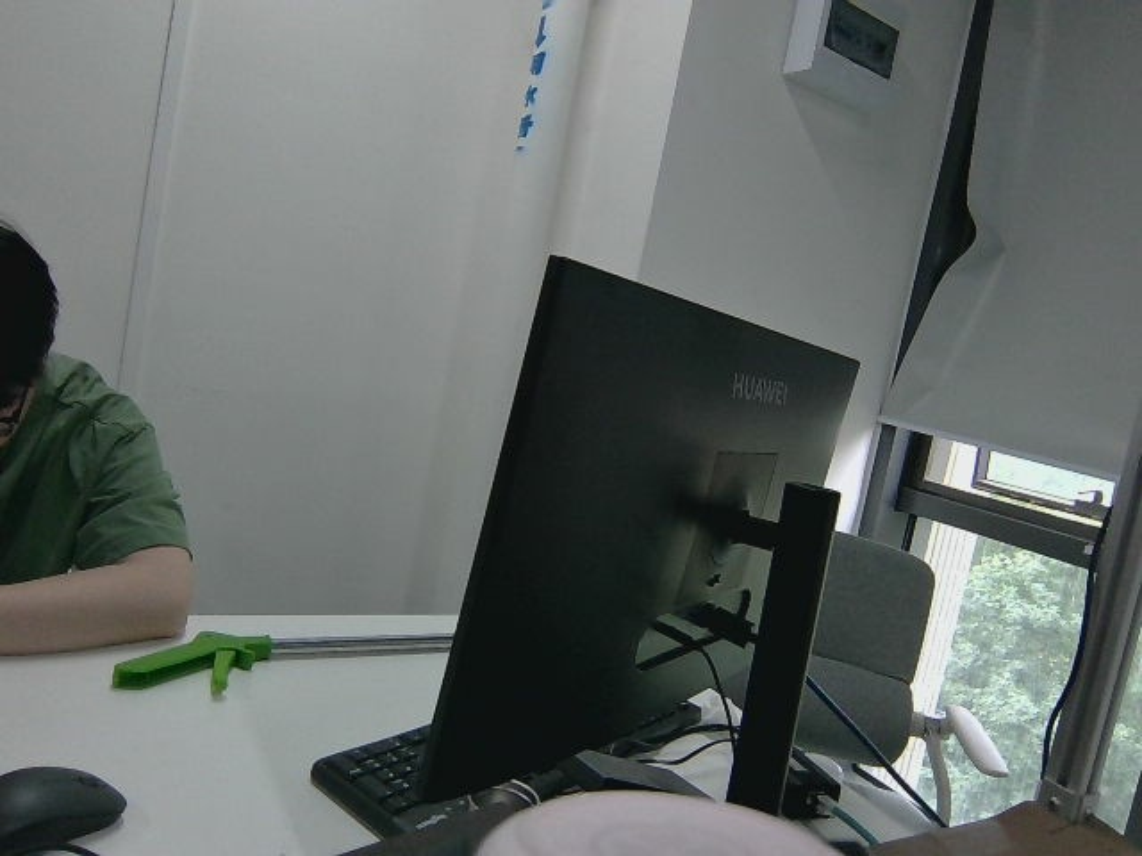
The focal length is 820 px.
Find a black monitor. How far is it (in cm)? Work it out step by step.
Pixel: (664, 411)
Edge pixels: (593, 748), (704, 309)
Span in pixels = sqrt((704 - 593)^2 + (748 - 309)^2) = 453 px
Physical span ≈ 31.5 cm
Depth = focal length * physical span / span in pixels = 820 * 31.5 / 453 = 57.0 cm
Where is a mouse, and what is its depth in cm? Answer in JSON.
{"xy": [49, 803], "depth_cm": 56.3}
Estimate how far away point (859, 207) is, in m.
2.174
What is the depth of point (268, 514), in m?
2.226
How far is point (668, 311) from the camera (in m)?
0.513
